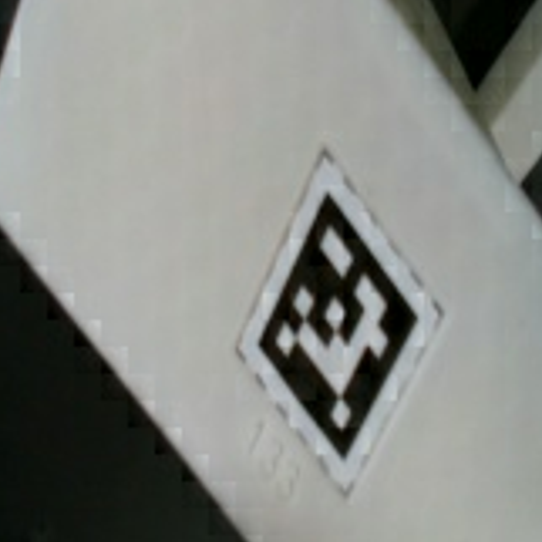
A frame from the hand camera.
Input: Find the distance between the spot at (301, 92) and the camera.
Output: 8.5 centimeters
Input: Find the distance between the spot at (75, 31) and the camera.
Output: 8.9 centimeters
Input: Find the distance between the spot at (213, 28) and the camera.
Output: 8.6 centimeters
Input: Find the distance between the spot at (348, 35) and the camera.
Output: 8.3 centimeters
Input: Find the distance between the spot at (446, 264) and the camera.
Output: 8.6 centimeters
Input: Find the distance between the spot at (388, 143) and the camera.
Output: 8.4 centimeters
